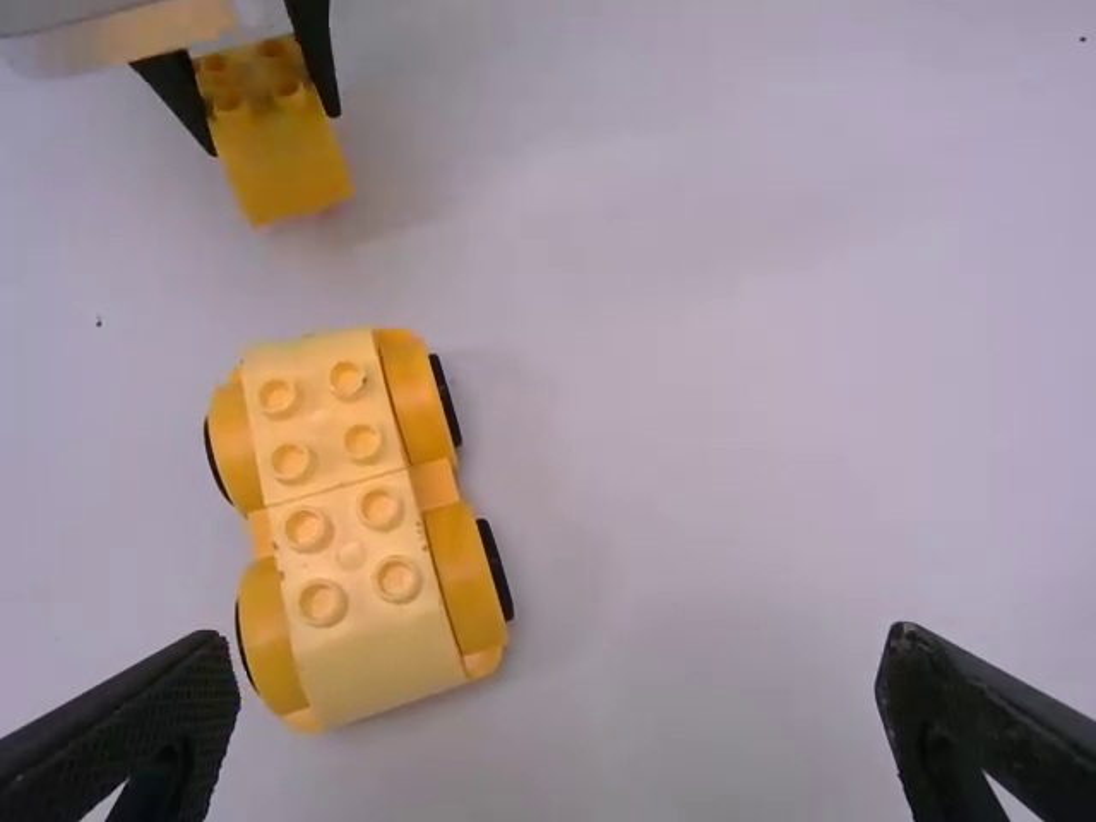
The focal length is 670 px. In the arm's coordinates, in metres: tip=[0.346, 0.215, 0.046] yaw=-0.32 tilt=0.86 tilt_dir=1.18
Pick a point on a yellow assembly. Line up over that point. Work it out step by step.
Yellow assembly: at (374, 607)
Spot straight below the gripper: (531, 682)
Offset right in the picture ≈ -0.034 m
Offset up in the picture ≈ 0.014 m
Picture right, in the arm's axes = (cos(yaw), sin(yaw)) = (cos(-0.32), sin(-0.32)) = (0.949, -0.315)
Picture up, in the arm's axes = (-sin(yaw), cos(yaw)) = (0.315, 0.949)
Move = offset right · picture right + offset up · picture up = -0.034 · (0.949, -0.315) + 0.014 · (0.315, 0.949) = (-0.028, 0.024) m
Target = tip + move = (0.346, 0.215) + (-0.028, 0.024) = (0.318, 0.239) m
Length of the move = √((-0.028)² + 0.024²) = 0.037 m
Lined up before moving (within 0.02 m)? 0.037 ≥ 0.02, so no
